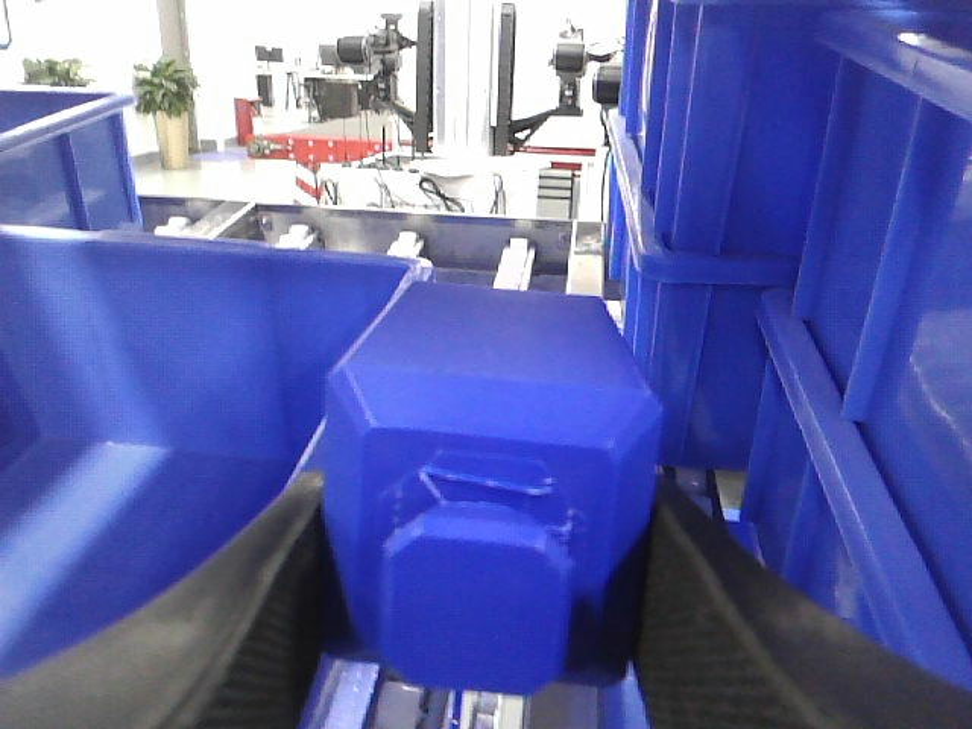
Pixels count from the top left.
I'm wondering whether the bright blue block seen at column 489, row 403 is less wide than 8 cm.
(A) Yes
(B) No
A
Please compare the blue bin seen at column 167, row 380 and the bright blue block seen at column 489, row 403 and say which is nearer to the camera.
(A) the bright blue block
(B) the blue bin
A
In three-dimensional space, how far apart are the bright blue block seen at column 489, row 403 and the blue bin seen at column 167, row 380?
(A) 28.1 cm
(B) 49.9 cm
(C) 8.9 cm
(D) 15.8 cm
B
